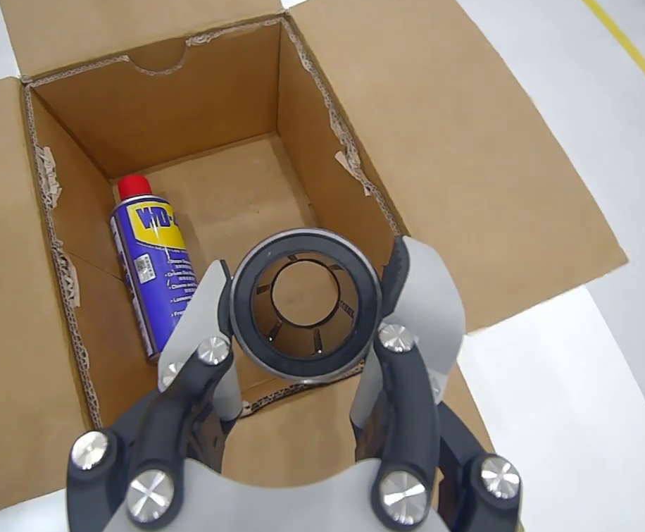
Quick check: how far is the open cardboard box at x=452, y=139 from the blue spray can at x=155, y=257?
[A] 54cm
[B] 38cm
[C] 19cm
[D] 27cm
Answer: D
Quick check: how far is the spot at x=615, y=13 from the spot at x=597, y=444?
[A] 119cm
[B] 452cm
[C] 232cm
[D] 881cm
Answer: C
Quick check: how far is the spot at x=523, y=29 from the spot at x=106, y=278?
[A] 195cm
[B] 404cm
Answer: A
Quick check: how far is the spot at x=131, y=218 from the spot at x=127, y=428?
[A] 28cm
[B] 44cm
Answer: A
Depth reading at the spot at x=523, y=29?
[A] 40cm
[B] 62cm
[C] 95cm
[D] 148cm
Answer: D
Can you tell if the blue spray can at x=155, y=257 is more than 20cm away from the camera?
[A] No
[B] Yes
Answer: B
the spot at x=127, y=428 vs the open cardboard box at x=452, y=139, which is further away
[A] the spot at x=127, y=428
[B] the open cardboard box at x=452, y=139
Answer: B
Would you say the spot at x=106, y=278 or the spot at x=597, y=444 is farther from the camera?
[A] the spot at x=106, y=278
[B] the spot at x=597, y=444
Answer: B
